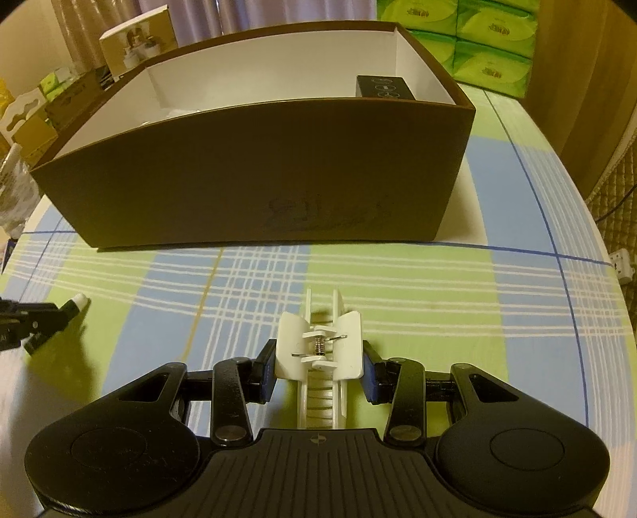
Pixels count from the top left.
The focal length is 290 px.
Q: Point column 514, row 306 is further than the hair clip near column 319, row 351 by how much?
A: 5.5 centimeters
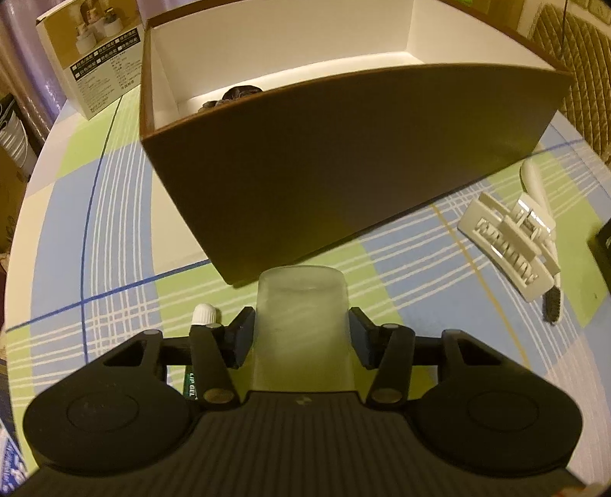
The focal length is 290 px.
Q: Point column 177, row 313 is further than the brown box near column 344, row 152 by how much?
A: 5.3 centimeters
